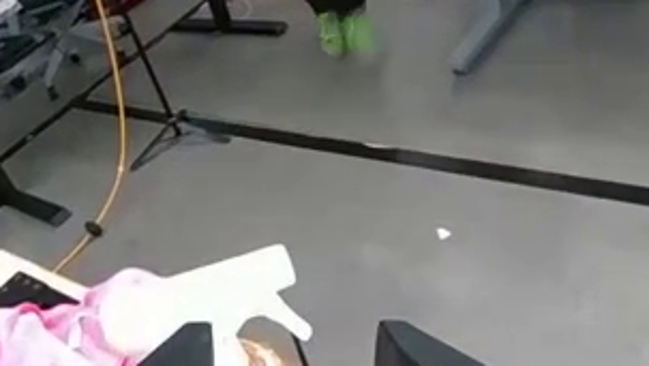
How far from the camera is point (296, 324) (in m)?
0.30

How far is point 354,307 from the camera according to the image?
6.160ft

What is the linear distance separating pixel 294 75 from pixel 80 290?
2.38 meters

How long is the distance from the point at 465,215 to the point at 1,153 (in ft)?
7.43

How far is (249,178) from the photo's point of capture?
251.1 centimetres

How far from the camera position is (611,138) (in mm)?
2185

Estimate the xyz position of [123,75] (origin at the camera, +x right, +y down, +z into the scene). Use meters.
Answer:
(-1.030, -0.544, 3.498)

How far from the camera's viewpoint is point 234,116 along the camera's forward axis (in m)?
2.90

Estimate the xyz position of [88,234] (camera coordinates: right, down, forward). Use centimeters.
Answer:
(-86.5, 18.7, 246.7)

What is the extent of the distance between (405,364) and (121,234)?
2.45 metres

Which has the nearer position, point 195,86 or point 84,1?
point 195,86

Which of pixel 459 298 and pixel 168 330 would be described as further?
pixel 459 298

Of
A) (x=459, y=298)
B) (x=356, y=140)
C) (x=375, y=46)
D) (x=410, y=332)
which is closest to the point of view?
(x=410, y=332)

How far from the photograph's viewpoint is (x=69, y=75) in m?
3.73

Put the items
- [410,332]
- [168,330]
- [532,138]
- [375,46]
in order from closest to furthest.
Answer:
1. [410,332]
2. [168,330]
3. [532,138]
4. [375,46]

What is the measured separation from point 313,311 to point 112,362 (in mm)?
1313

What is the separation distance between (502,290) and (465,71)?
112.9 cm

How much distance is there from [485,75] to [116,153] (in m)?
1.50

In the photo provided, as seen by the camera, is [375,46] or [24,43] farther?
[24,43]

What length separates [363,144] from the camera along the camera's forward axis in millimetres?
2499

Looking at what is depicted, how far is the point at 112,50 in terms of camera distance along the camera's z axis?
134.24 inches

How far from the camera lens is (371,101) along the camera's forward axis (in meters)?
2.72

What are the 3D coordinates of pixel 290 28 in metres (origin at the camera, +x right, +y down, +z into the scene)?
(-0.179, -0.740, 3.443)
